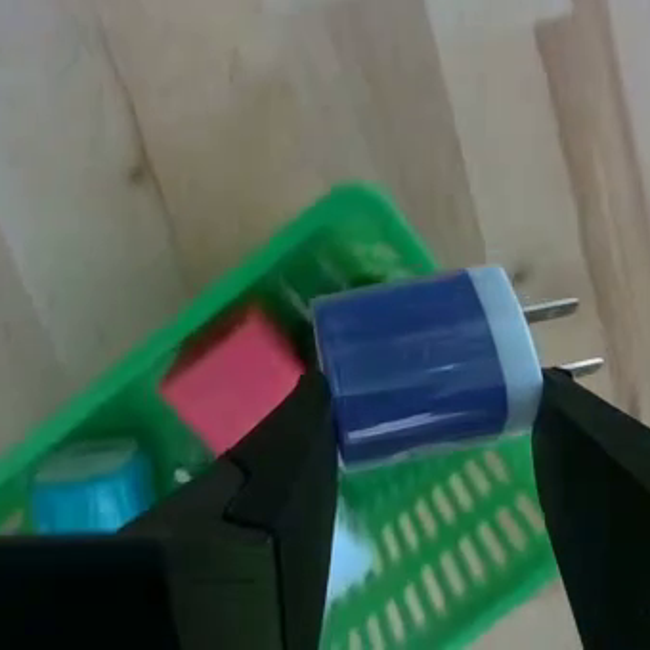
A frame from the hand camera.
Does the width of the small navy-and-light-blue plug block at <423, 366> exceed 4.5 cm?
no
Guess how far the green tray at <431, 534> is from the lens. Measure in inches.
7
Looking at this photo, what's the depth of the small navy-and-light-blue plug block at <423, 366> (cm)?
10
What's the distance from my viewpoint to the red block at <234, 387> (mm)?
160
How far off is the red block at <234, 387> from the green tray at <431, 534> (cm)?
8
